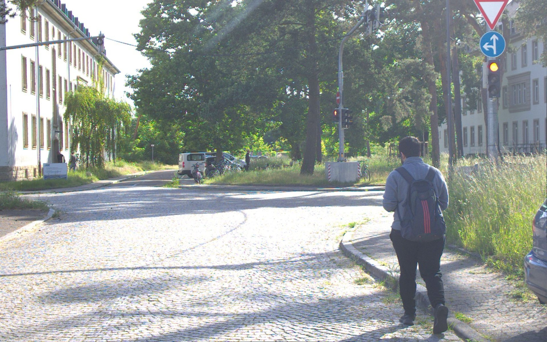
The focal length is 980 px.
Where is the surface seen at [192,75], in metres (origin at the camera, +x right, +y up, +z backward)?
(-5.40, 6.27, -66.71)

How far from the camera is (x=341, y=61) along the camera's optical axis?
47004mm

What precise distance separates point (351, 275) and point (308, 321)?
3.84m

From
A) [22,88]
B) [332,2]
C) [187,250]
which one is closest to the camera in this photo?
[187,250]

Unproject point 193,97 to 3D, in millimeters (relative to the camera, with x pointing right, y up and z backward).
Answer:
(-5081, 4497, -63127)

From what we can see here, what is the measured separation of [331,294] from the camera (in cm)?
1099

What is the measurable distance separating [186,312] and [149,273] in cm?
339

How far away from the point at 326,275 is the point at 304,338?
4.60 meters

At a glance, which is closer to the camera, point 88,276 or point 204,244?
point 88,276

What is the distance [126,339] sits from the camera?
8.38 m

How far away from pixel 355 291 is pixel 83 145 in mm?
64893

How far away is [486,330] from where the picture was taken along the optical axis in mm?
8706

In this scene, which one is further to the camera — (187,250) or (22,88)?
(22,88)

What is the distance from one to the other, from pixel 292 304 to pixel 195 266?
11.6ft

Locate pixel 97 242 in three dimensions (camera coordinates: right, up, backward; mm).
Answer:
(-3216, -1361, -17971)

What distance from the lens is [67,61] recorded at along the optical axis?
242 feet

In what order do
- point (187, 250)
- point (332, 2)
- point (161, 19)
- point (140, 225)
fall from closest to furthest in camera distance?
1. point (187, 250)
2. point (140, 225)
3. point (332, 2)
4. point (161, 19)

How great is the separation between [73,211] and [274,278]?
16738 mm

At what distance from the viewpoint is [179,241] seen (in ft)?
57.1

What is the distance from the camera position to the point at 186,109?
6267 cm

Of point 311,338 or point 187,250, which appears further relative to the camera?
point 187,250

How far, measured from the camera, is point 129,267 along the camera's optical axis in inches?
535

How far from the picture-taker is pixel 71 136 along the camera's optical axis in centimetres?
7503
